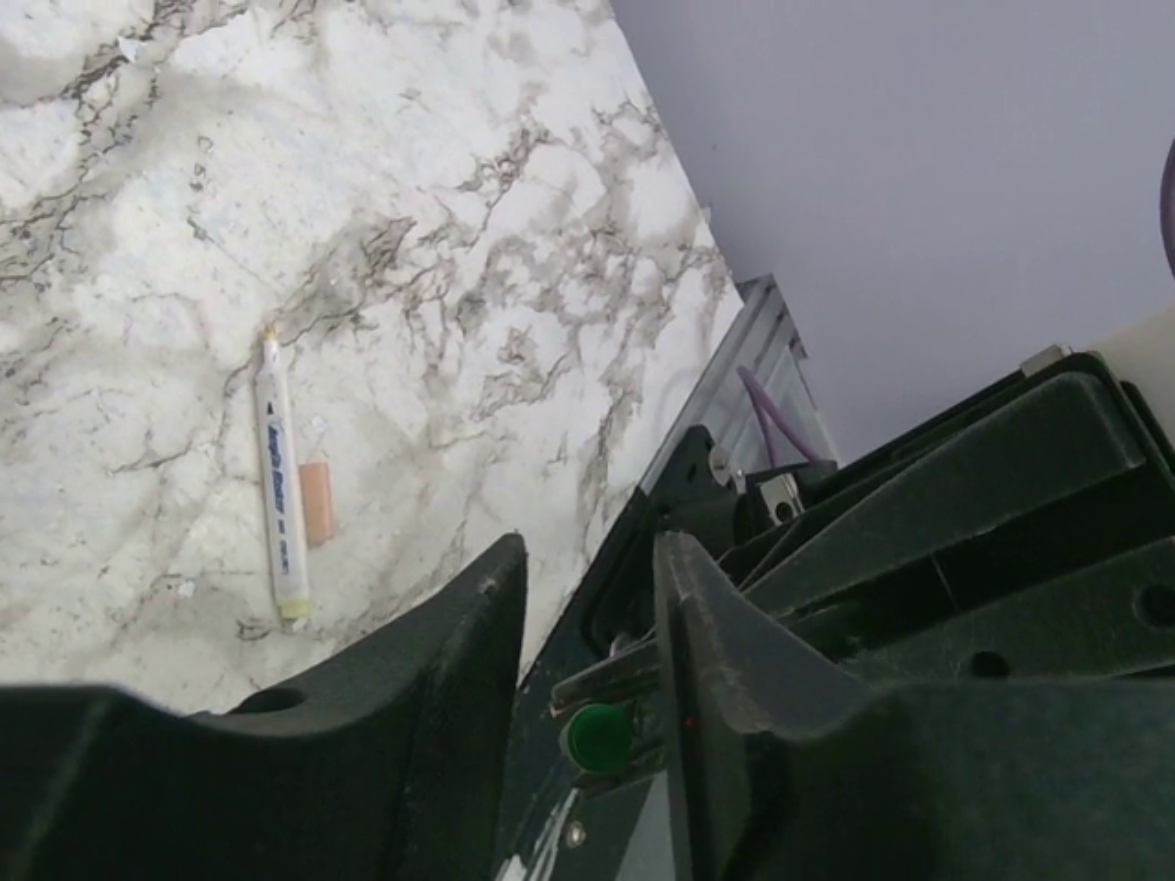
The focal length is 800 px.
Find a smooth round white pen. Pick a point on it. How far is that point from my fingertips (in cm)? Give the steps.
Where the fingertips would meet: pixel (590, 549), depth ≈ 14.9 cm
Smooth round white pen: pixel (283, 505), depth ≈ 30.2 cm
Ahead = object depth - fingertip depth = 30.2 - 14.9 = 15.3 cm
Right of the fingertips ≈ -12.4 cm
Down from the fingertips ≈ 0.3 cm
Distance = √(ahead² + right² + down²) = √(15.3² + (-12.4)² + 0.3²) = 19.7 cm
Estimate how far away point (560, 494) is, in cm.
44.4
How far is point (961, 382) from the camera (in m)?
0.705
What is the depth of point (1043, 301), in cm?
63.4
